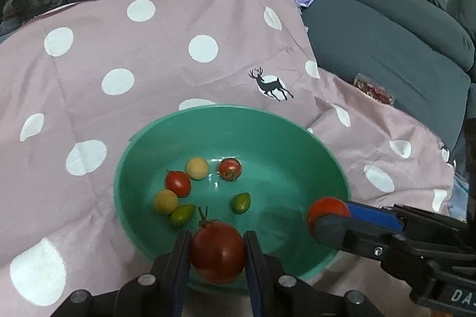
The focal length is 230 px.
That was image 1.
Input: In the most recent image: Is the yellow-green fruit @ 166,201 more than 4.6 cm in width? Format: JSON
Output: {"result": false}
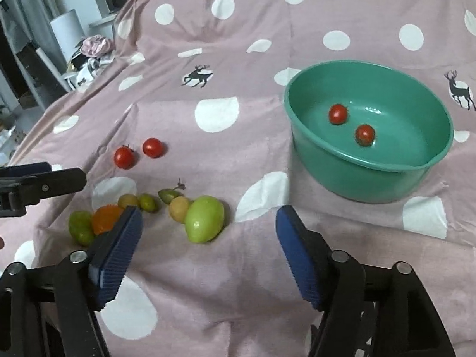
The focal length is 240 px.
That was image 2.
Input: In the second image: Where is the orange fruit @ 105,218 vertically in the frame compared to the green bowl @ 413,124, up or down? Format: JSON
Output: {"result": "down"}
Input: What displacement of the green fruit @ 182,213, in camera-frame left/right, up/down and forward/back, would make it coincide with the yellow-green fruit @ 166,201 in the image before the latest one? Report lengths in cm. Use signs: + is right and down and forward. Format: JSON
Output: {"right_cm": -1.8, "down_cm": -1.1, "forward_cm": 0.3}
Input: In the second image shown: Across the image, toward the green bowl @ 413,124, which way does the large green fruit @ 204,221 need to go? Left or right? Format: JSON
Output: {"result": "right"}
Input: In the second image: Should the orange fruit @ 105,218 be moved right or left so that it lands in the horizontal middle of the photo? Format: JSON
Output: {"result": "right"}
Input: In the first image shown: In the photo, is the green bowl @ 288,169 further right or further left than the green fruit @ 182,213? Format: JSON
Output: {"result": "right"}
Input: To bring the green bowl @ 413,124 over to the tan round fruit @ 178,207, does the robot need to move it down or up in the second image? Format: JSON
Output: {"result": "down"}
